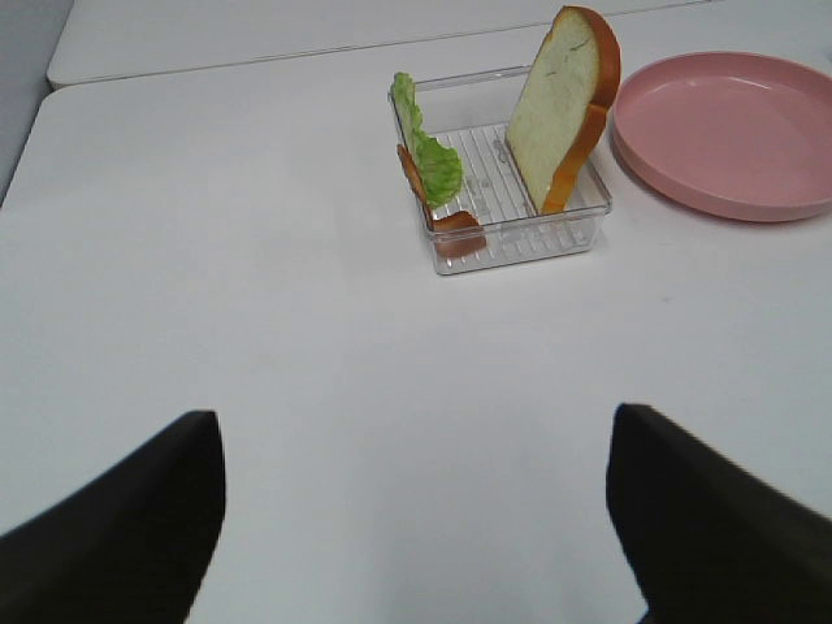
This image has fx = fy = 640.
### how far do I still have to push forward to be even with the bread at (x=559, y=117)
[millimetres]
385 mm.

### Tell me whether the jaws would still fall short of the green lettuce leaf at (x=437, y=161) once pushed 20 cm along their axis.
Yes.

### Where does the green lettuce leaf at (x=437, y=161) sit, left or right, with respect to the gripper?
Right.

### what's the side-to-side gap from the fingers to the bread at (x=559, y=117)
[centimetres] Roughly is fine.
11 cm to the right.

